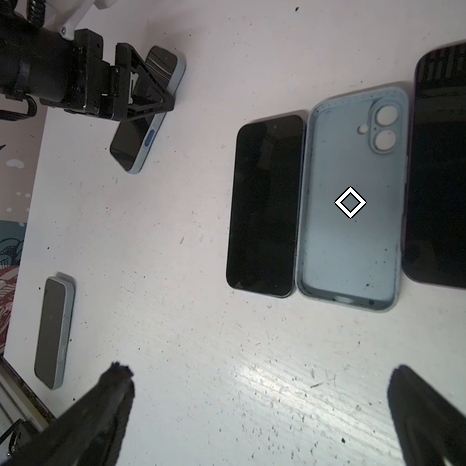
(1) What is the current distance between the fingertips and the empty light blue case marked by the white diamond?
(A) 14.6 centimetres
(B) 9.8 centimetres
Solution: A
